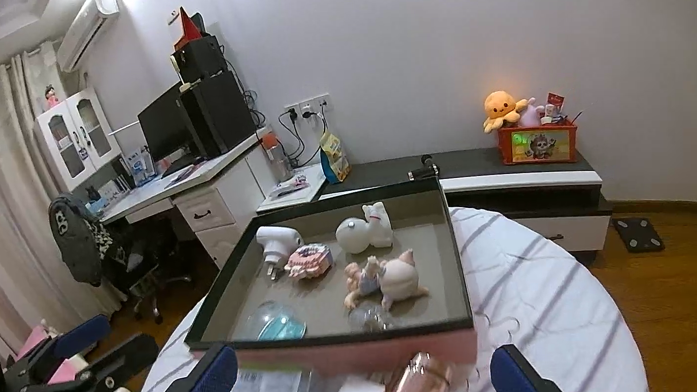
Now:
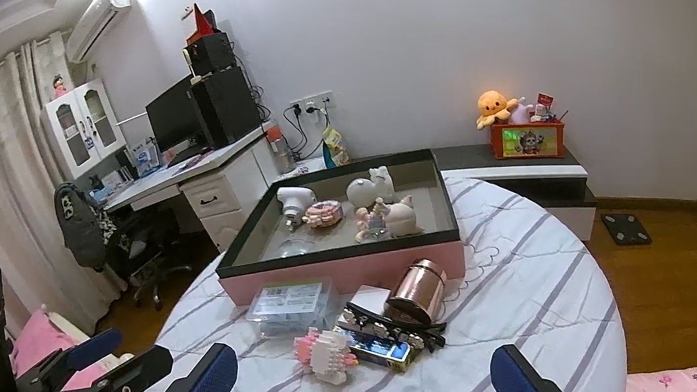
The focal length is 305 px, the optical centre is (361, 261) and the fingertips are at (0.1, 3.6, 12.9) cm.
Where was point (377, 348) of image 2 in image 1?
out of view
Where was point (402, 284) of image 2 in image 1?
[396, 390]
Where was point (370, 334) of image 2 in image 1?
out of view
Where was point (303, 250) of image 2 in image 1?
[282, 321]
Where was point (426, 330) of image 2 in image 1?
out of view
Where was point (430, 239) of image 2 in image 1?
[431, 329]
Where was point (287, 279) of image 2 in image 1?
[263, 361]
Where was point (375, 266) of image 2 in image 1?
[365, 355]
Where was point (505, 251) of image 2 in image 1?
[527, 324]
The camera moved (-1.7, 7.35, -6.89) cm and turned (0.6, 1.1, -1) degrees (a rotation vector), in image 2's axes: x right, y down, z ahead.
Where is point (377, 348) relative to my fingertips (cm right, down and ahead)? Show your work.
Same point in image 1: out of view, so can't triangulate
Depth ≈ 25.1 cm
Right of the camera ≈ 1.4 cm
Down from the camera ≈ 7.4 cm
Offset = (right, down, depth) − fingertips = (1.4, 7.4, 25.1) − (0.1, 3.6, 12.9) = (1.3, 3.8, 12.2) cm
Between the fingers? no
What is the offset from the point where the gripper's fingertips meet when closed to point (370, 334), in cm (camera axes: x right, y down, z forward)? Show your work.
Same point in image 1: out of view, so can't triangulate
Depth ≈ 26.6 cm
Right of the camera = (x − centre x) × depth ÷ focal length = (370 − 361) × 26.6 ÷ 305 = 0.8 cm
Down from the camera = (y − centre y) × depth ÷ focal length = (334 − 261) × 26.6 ÷ 305 = 6.4 cm
Offset = (right, down, depth) − fingertips = (0.8, 6.4, 26.6) − (0.1, 3.6, 12.9) = (0.7, 2.8, 13.7) cm
Between the fingers? no
